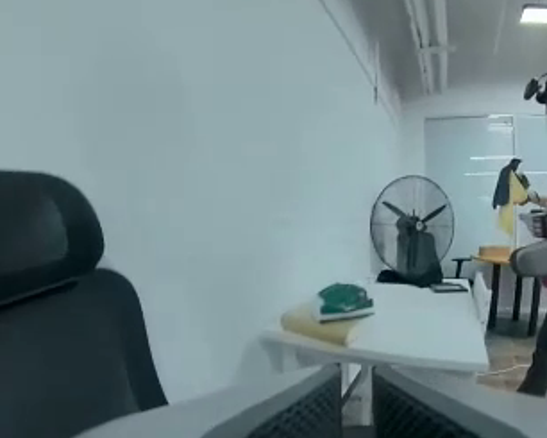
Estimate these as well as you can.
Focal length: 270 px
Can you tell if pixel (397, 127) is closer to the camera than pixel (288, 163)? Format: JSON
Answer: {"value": false}
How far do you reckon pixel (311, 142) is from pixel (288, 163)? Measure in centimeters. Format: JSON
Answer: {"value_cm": 21.5}
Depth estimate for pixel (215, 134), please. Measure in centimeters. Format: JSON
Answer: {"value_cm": 71.1}
